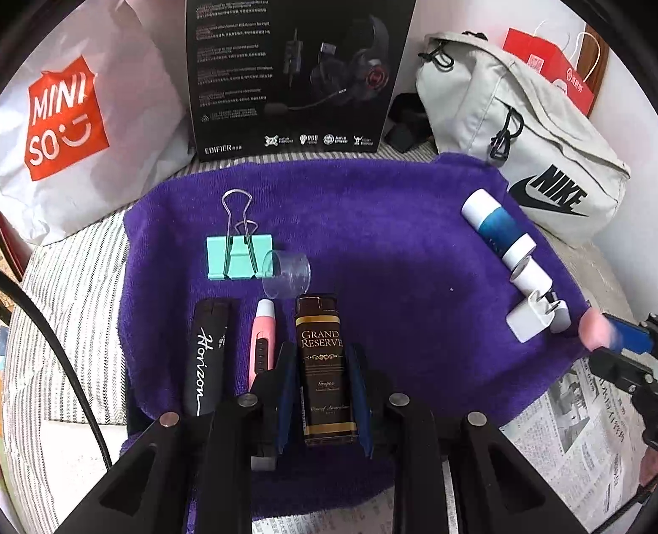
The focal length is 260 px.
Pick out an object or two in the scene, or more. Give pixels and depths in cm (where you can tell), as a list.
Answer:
- white Miniso bag (69, 123)
- Nike bag (533, 161)
- black headset box (292, 72): 19.3 cm

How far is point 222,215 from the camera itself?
0.178 meters

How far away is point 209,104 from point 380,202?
189mm

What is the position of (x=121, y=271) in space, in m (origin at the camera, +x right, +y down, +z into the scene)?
(-0.159, 0.000, 0.153)

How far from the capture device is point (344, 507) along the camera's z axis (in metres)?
0.083

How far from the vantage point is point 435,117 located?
278 mm

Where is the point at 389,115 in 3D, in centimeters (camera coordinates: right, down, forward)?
(9.4, -23.7, 34.5)

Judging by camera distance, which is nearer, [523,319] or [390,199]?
[523,319]

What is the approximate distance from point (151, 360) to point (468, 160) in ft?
1.069

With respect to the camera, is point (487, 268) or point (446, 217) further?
point (446, 217)

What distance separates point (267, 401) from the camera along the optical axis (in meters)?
0.076

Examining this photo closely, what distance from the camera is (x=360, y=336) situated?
0.472 feet

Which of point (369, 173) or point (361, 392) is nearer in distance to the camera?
point (361, 392)

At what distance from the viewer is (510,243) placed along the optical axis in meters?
0.183

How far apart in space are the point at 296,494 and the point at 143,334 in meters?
0.107

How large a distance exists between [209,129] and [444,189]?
0.243 m

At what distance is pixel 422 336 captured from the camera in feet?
0.486

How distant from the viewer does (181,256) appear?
0.153 m
